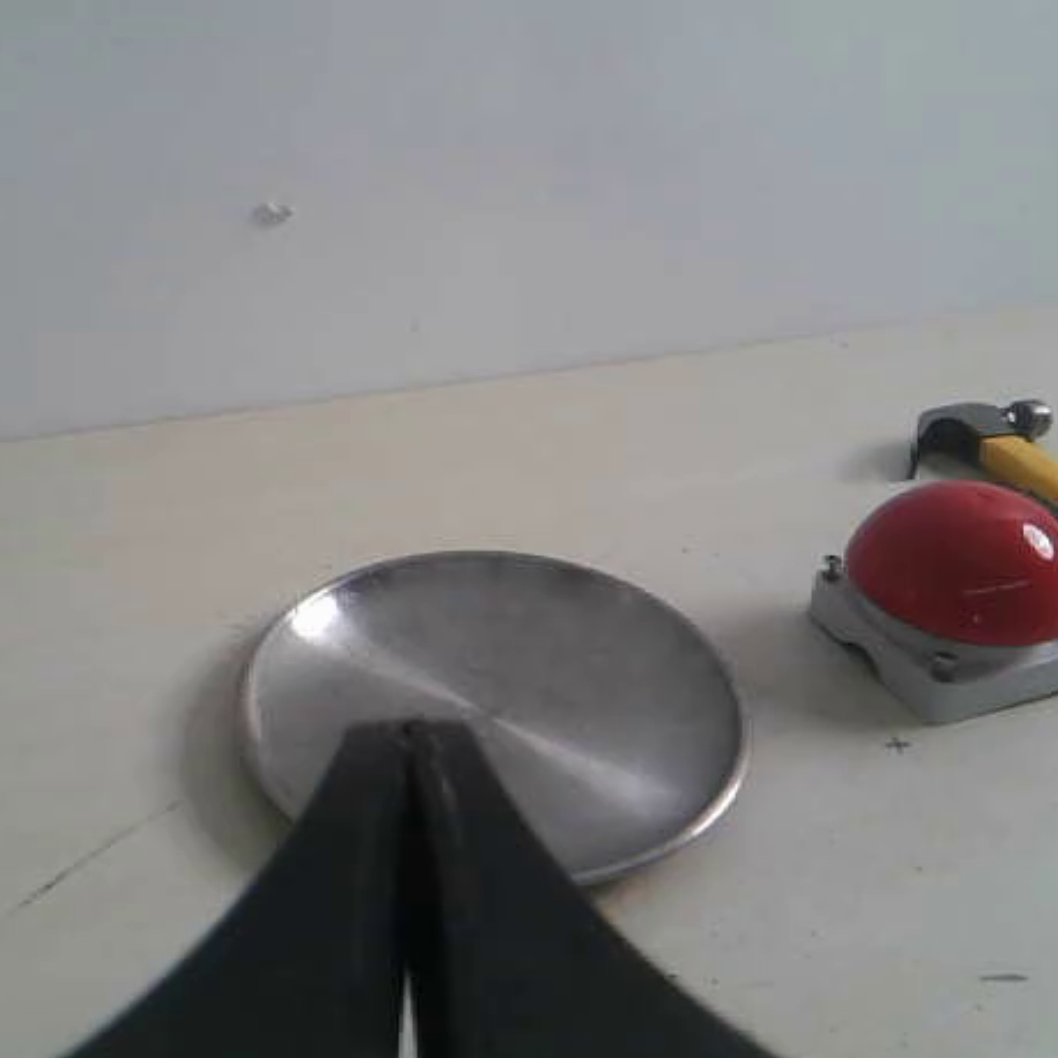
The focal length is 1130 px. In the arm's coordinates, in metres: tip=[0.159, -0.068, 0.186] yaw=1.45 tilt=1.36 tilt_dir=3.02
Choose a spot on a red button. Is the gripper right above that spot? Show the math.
Red button: pixel (971, 563)
Where the gripper would land: below the image
Offset right in the image ≈ 0.211 m
Offset up in the image ≈ 0.265 m
Image right, in the arm's axes = (cos(yaw), sin(yaw)) = (cos(1.45), sin(1.45)) = (0.121, 0.993)
Image up, in the arm's axes = (-sin(yaw), cos(yaw)) = (-0.993, 0.121)
Move = offset right × image right + offset up × image up = 0.211 × (0.121, 0.993) + 0.265 × (-0.993, 0.121) = (-0.238, 0.242) m
Target = tip + move = (0.159, -0.068) + (-0.238, 0.242) = (-0.079, 0.174) m
Length of the move = √((-0.238)² + 0.242²) = 0.339 m
Lined up (within 0.02 m)? 0.339 ≥ 0.02, so no
